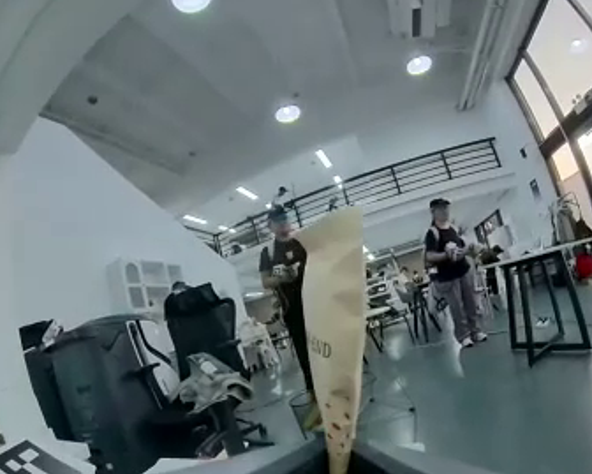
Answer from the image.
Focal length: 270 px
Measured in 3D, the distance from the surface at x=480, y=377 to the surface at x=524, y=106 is 5.6 m.
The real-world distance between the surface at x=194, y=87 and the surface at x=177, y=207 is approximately 3.4 m.
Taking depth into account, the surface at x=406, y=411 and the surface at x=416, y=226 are 5.2 m apart.
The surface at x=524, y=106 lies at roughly 4.1 m from the camera.
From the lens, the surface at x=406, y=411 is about 1.3 m away.
